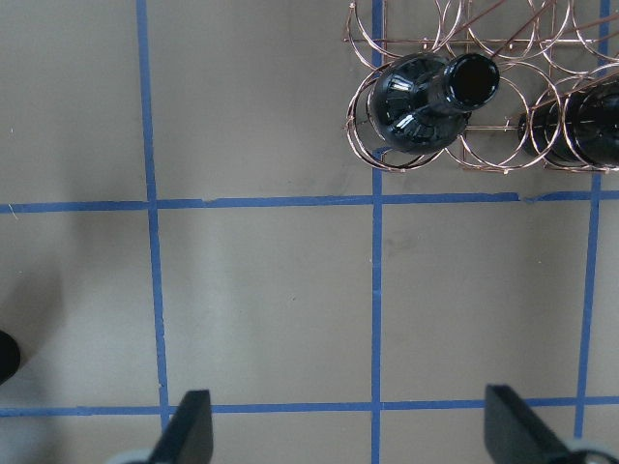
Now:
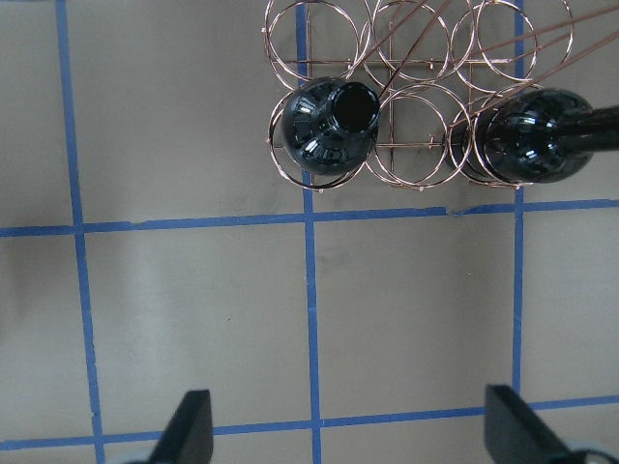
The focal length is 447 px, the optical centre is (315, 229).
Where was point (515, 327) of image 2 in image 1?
[585, 318]
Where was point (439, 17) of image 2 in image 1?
out of view
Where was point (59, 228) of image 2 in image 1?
[133, 204]
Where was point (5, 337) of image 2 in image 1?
[79, 308]
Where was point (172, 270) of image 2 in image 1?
[240, 248]
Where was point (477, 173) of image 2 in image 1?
[558, 157]
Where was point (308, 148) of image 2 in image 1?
[399, 124]
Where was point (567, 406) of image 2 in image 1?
out of view
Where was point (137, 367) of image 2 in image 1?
[204, 342]
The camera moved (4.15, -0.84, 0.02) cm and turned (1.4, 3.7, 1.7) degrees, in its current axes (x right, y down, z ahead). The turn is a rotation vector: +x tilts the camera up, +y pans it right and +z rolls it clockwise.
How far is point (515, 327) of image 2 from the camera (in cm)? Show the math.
Match in image 1: (585, 318)
Lens distortion: small
Corrected for the turn = (585, 318) rotated by (-1.4, -3.7, -1.7) degrees = (551, 319)
Disparity in x = 551 - 515 = 36 px
Pixels from centre = 551 - 315 = 236 px
Depth = (focal length * move right - pixels from centre * move ahead) / disparity = (447 * 4.15 - 236 * 0.02) / 36 = (1855.05 - 4.72) / 36 = 1850.33 / 36 = 51.4 cm
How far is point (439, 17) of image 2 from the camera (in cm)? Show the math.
Match in image 1: out of view, so can't triangulate
Depth by eye: about 46.8 cm
